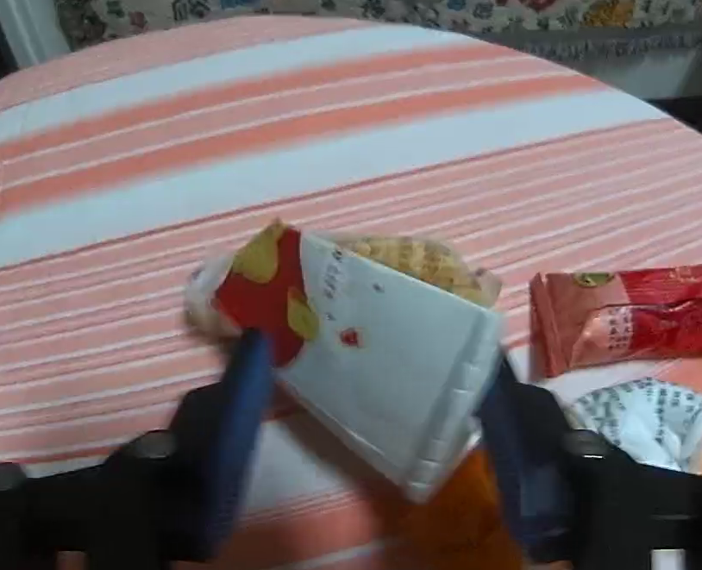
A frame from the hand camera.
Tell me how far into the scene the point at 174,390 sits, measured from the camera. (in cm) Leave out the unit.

16.2

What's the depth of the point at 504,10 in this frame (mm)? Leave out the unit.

574

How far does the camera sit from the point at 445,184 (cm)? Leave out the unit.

20.8

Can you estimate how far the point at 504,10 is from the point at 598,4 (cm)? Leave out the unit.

14.3

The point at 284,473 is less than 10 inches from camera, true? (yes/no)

yes

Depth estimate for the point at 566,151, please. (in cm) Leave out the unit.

21.7

